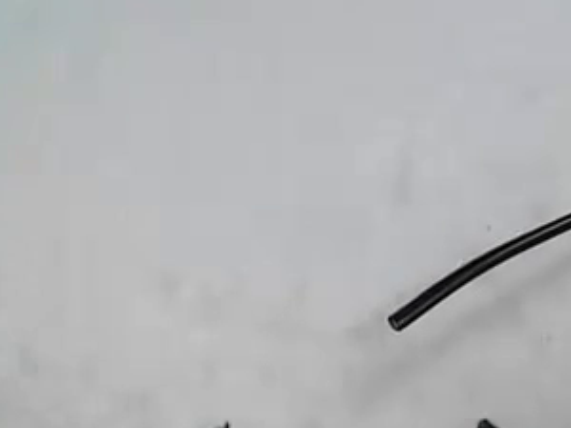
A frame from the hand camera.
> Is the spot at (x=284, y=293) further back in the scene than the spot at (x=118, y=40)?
nope
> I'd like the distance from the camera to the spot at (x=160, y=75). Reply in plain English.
Around 226 millimetres.
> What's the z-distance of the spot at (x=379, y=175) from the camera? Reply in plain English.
The depth is 196 millimetres.
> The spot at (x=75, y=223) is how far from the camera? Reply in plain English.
The spot at (x=75, y=223) sits about 210 millimetres away.
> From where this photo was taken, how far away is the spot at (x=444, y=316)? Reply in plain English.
I'd say 176 millimetres.
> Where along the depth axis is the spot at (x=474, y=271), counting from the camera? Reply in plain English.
170 millimetres, roughly.
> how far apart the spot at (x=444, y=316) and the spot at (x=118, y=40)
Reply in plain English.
Best guess: 118 millimetres.
